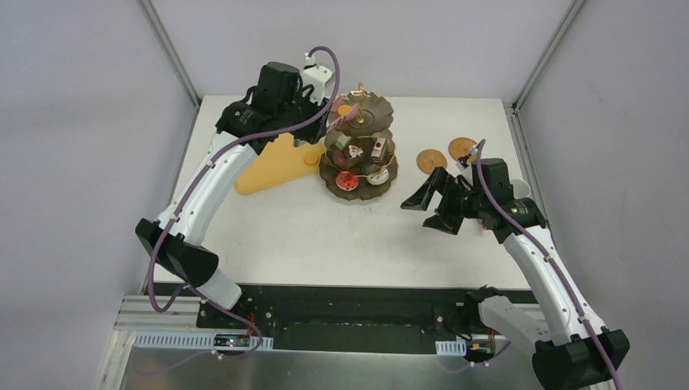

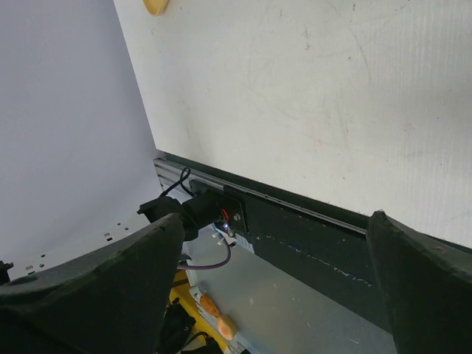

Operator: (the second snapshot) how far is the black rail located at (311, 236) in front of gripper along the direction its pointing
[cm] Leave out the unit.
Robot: 15.0
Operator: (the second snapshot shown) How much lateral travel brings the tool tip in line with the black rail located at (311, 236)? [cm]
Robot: 5.1 to the right
